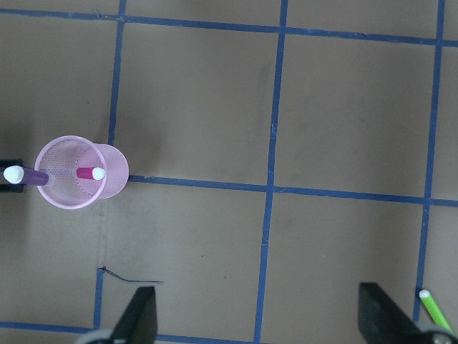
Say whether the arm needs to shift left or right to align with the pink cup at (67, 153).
The side of the gripper that the pink cup at (67, 153) is on is the left.
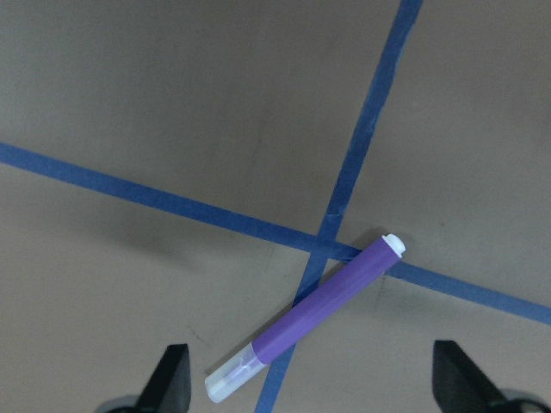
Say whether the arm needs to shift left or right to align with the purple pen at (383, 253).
The side of the gripper that the purple pen at (383, 253) is on is the right.
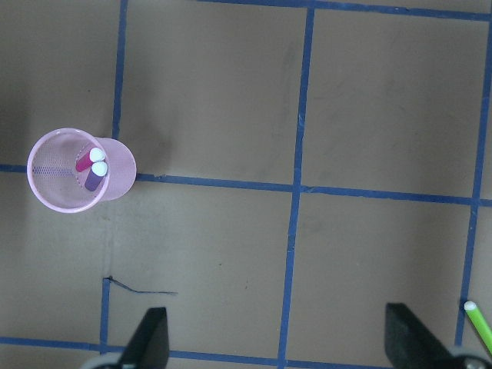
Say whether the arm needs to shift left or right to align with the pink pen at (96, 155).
The side of the gripper that the pink pen at (96, 155) is on is the left.
